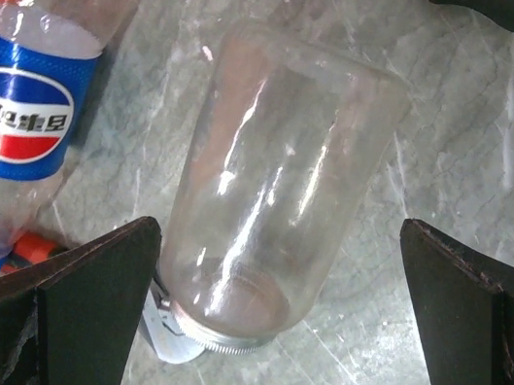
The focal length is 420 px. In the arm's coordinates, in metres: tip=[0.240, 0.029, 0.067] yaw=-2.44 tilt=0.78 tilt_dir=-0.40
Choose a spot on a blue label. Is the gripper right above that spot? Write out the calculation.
Blue label: at (26, 86)
Where the gripper would land: (328, 196)
Offset right in the image ≈ -0.138 m
Offset up in the image ≈ 0.051 m
Image right, in the arm's axes = (cos(yaw), sin(yaw)) = (cos(-2.44), sin(-2.44)) = (-0.764, -0.645)
Image up, in the arm's axes = (-sin(yaw), cos(yaw)) = (0.645, -0.764)
Move = offset right × image right + offset up × image up = -0.138 × (-0.764, -0.645) + 0.051 × (0.645, -0.764) = (0.138, 0.050) m
Goal = tip + move = (0.240, 0.029) + (0.138, 0.050) = (0.378, 0.079) m
Length of the move = √(0.138² + 0.050²) = 0.147 m
Lined up (within 0.02 m)? 0.147 ≥ 0.02, so no
